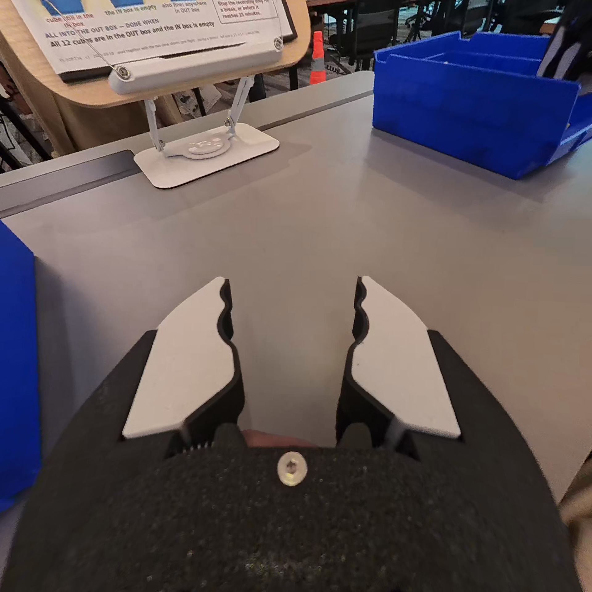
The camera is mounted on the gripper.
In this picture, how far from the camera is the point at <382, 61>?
384 mm.
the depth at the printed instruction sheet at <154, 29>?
266 mm.
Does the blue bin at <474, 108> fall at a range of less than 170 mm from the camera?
No.
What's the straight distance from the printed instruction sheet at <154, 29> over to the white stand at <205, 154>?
160 mm.
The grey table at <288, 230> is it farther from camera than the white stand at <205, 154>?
No.
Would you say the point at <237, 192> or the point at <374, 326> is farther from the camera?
The point at <237, 192>.
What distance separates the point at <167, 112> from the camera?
1395 mm.
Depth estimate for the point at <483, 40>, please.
426 mm.
